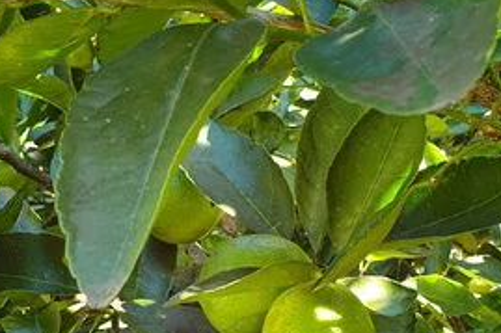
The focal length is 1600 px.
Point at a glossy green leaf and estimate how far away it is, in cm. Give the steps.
Location: (138, 144)
Edge pixels: (71, 266), (202, 28)
Size in the image = sqrt((202 - 71)**2 + (266 - 28)**2) = 272 px
Actual size ~ 10.2 cm
Distance = focal length * actual size / size in the image = 1600 * 10.2 / 272 = 60.0 cm
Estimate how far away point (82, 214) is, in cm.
58.4
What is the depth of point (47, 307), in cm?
90.7
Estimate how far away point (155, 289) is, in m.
0.87
